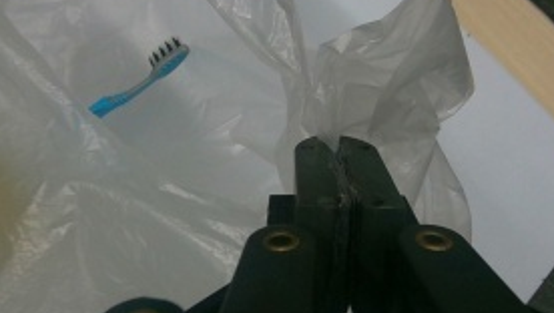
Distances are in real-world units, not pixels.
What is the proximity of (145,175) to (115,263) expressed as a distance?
2.77 inches

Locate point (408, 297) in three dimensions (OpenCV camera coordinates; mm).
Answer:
(21, 22, 68)

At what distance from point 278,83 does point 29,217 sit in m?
0.223

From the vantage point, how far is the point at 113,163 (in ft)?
1.153

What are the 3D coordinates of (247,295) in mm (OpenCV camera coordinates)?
(-4, 19, 61)

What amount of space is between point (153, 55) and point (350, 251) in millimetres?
331

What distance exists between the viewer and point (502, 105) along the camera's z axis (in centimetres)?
39.5

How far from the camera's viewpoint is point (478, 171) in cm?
38.4

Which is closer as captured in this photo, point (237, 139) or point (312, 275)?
point (312, 275)

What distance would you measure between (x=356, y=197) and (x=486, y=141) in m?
0.353

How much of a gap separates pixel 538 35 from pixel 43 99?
46.2 cm

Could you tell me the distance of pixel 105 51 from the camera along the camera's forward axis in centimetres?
37.7

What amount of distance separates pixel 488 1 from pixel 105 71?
0.373m

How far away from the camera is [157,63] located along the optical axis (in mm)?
372

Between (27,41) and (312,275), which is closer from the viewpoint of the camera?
(312,275)

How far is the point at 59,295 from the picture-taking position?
0.327 metres

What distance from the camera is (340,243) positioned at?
3.34 inches

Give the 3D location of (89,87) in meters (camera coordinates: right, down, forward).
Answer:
(-0.156, -0.058, 0.368)

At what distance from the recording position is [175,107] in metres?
0.370

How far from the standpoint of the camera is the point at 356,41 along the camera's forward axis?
14.0 cm

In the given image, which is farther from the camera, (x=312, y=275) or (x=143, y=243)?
(x=143, y=243)
